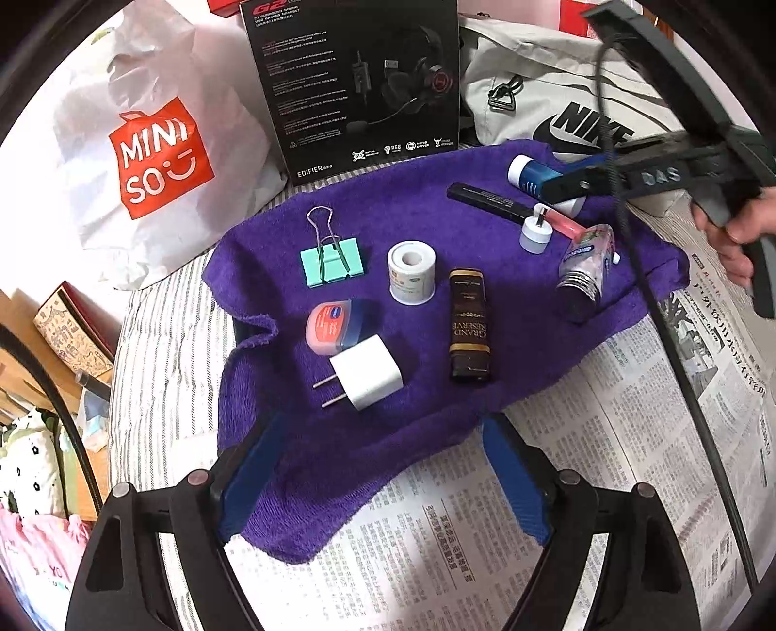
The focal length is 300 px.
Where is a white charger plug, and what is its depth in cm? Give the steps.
Position in the image: (367, 373)
Edges: (342, 352), (369, 405)
Size in the image = sqrt((369 - 342)^2 + (405 - 352)^2) = 59 px
True size: about 3.0 cm
Depth = focal length * true size / size in the image = 300 * 3.0 / 59 = 15.3 cm
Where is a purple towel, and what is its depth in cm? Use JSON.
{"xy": [408, 211], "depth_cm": 24.5}
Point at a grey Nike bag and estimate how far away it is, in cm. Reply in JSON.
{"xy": [556, 110], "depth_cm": 21.7}
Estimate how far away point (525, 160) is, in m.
0.228
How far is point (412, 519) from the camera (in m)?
0.131
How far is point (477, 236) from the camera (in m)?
0.221
